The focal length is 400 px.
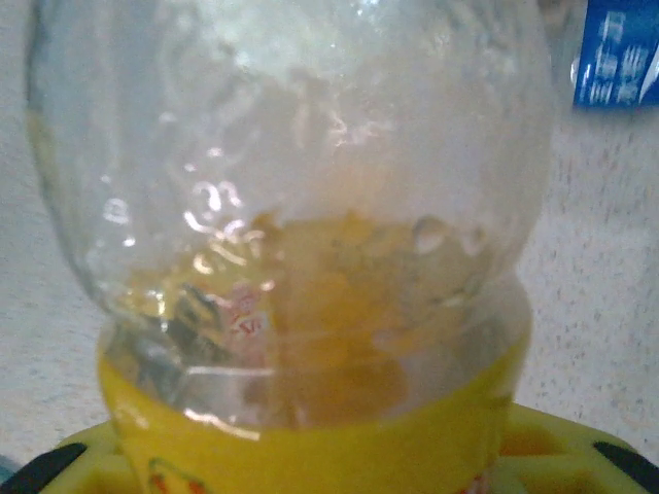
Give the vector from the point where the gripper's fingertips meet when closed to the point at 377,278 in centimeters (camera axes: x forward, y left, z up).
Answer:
(17.0, -2.9, 1.7)

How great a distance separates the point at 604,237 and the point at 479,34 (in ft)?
0.467

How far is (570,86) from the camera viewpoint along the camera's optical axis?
0.244 meters

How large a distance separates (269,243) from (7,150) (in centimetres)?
27.3

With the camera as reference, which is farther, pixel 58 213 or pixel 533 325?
pixel 58 213

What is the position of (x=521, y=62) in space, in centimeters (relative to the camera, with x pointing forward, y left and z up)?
(24.0, -11.5, 11.4)

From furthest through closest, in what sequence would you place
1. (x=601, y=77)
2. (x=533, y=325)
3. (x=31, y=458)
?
(x=31, y=458), (x=533, y=325), (x=601, y=77)

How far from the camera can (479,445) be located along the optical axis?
2.49 inches

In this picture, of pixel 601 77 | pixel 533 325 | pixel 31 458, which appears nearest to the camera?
pixel 601 77

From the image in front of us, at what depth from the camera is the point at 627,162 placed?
0.767ft

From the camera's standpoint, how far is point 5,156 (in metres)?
0.358

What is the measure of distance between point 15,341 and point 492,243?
0.375 m

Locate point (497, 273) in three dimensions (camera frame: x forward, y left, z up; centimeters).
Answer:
(24.1, -10.0, -1.3)

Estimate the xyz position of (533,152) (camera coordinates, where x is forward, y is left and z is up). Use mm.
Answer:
(245, -124, 60)

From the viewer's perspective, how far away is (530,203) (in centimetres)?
24.2

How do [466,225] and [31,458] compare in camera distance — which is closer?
[466,225]

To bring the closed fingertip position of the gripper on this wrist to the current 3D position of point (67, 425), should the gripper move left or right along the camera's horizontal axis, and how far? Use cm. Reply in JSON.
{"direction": "left", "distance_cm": 20.4}

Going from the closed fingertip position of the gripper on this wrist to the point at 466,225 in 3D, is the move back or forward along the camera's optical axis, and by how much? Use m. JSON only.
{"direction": "forward", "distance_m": 0.152}

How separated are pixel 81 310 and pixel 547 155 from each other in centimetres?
35.3

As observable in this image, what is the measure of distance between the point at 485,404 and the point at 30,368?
1.220ft

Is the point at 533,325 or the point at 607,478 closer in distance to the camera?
the point at 607,478

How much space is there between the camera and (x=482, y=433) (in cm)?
6.7

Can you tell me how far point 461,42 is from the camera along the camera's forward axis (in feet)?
0.804

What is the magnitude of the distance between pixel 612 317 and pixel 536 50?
0.162m

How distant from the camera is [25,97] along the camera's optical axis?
353 millimetres

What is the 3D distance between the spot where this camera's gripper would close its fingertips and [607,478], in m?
0.053

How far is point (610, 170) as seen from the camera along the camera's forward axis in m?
0.235
